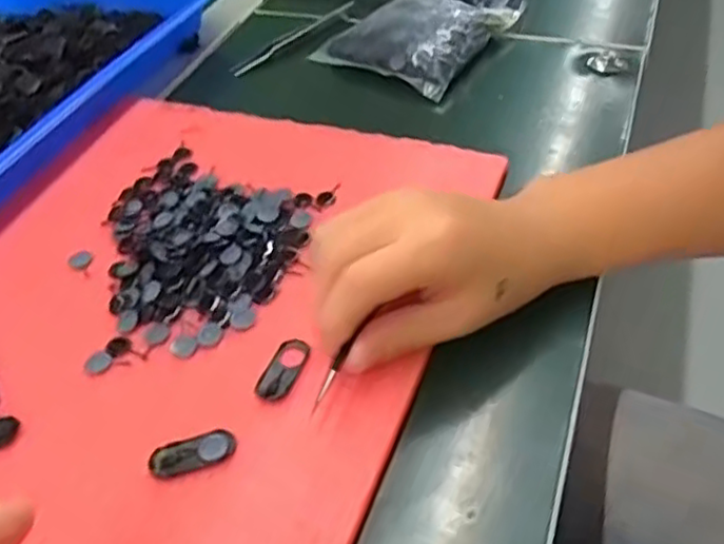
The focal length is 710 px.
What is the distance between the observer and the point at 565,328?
31.2 centimetres

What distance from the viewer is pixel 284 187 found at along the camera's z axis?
0.381 meters

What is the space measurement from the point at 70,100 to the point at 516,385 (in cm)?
32.8

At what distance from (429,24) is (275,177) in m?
0.164

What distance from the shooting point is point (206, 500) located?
0.262 metres

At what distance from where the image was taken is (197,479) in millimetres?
268

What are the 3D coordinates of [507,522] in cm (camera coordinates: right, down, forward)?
(5.2, 8.9, 25.5)

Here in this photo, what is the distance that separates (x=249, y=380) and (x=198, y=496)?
0.165 feet

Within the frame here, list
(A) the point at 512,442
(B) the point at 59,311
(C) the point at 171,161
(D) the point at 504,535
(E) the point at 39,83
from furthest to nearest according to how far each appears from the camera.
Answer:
(E) the point at 39,83, (C) the point at 171,161, (B) the point at 59,311, (A) the point at 512,442, (D) the point at 504,535

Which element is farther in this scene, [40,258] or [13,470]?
[40,258]

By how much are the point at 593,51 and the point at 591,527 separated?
303 mm

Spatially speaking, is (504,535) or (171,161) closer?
(504,535)

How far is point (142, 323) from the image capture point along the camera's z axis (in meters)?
0.324

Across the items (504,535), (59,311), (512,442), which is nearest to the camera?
(504,535)

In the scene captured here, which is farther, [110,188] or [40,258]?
[110,188]

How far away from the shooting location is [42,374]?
311mm

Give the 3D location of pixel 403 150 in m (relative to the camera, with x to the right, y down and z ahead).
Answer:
(0.023, -0.068, 0.397)

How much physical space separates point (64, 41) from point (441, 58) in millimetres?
277

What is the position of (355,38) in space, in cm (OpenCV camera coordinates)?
(-0.4, -15.8, 47.7)

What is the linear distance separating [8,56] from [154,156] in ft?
0.584

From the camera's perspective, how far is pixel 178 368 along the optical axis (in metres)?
0.306

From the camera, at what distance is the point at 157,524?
0.258m

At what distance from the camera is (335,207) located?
0.371 m
